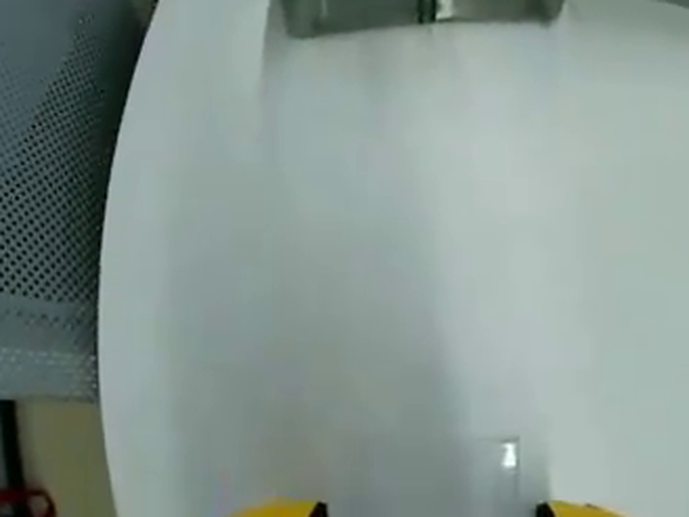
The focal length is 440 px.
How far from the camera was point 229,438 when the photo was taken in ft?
0.421

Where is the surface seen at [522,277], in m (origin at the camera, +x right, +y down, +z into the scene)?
(0.053, 0.005, 0.126)

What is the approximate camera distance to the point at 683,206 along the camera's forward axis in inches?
4.79

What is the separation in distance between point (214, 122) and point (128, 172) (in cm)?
4.2

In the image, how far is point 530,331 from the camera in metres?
0.121

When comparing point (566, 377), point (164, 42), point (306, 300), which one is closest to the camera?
point (566, 377)

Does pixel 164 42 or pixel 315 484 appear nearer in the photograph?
pixel 315 484

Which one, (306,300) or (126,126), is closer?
(306,300)

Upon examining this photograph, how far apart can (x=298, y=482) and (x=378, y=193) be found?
9.4 centimetres

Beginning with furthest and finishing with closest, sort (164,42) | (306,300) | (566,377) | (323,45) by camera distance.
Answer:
(164,42) → (323,45) → (306,300) → (566,377)

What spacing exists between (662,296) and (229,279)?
0.142 m

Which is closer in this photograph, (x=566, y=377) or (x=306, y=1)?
(x=566, y=377)

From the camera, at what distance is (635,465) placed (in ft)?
0.334

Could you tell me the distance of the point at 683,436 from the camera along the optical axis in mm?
101

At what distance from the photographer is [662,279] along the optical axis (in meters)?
0.116

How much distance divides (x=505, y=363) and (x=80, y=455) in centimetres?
16.8

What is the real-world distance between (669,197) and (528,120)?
5.8 cm

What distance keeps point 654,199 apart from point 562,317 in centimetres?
5.7

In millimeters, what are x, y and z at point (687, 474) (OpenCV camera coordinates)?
(107, 68, 96)

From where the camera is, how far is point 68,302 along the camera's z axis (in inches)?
6.35

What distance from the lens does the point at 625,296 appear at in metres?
0.118

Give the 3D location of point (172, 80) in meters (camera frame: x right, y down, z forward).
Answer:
(-0.079, -0.080, 0.177)

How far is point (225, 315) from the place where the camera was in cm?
14.0
